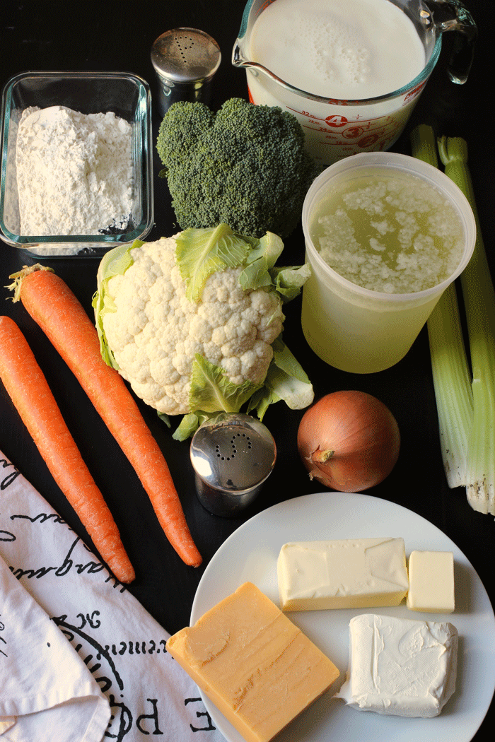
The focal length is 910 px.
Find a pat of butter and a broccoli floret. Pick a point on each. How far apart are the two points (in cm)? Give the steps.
Pat of butter: at (342, 574), depth: about 58.2 cm
Broccoli floret: at (235, 166), depth: about 63.6 cm
Offset across the image: about 28.2 cm
Depth offset = 63.6 - 58.2 = 5.4 cm
Total distance = sqrt(offset across the image^2 + depth offset^2) = sqrt(28.2^2 + 5.4^2) = 28.7 cm
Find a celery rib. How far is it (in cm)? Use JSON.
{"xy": [447, 358], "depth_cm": 66.6}
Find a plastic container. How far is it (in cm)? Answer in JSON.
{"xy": [359, 308], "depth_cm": 59.6}
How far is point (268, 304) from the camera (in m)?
0.621
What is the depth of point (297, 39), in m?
0.666
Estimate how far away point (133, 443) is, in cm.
63.9
